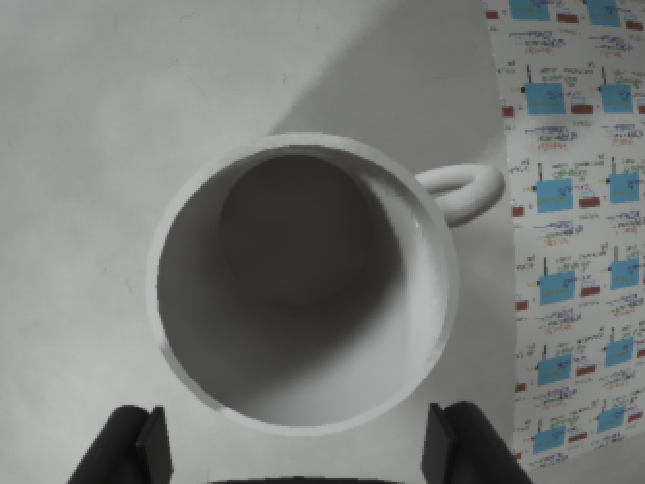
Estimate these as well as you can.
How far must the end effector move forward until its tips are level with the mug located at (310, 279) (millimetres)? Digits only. 119
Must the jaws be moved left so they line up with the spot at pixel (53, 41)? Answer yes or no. yes
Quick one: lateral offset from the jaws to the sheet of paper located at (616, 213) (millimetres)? right 187
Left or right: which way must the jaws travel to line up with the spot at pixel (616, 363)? right
